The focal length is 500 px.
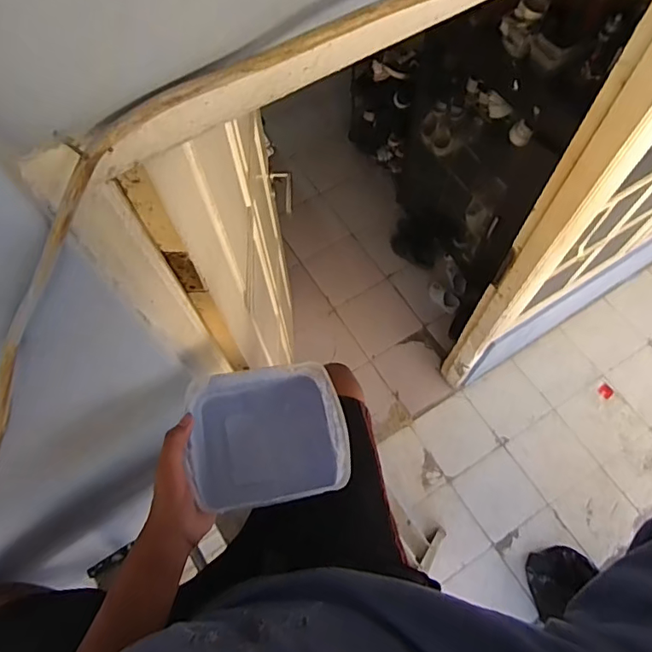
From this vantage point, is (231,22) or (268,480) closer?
(231,22)

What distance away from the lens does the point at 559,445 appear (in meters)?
2.011

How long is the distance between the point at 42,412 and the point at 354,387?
1.745 ft

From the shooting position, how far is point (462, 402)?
7.520 feet

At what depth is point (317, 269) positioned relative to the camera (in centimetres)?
253.0

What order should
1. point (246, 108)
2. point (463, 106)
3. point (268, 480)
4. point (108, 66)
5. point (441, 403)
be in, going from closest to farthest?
point (108, 66) → point (246, 108) → point (268, 480) → point (463, 106) → point (441, 403)

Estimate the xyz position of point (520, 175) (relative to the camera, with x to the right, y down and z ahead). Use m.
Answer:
(0.698, -0.542, 1.784)

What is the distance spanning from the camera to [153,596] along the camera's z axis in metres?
0.489

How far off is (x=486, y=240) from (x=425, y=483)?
3.534 ft

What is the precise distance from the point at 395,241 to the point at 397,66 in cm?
87.6

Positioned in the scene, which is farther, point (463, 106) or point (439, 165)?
point (439, 165)

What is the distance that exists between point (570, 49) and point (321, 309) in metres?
1.446

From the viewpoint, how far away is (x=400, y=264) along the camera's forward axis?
2.577 meters

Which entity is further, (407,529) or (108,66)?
(407,529)

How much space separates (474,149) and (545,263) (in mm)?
1016

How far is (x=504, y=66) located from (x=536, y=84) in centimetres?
13.8

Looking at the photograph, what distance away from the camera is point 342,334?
96.53 inches

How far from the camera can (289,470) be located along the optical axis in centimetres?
58.3

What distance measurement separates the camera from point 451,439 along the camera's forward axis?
2.238 metres

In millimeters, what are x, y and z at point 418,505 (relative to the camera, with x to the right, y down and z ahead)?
(393, 763, 2106)

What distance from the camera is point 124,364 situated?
0.523 meters

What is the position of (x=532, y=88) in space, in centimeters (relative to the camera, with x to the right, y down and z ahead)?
(66.0, -75.8, 158.3)

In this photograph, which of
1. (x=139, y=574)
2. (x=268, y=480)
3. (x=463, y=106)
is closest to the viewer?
(x=139, y=574)
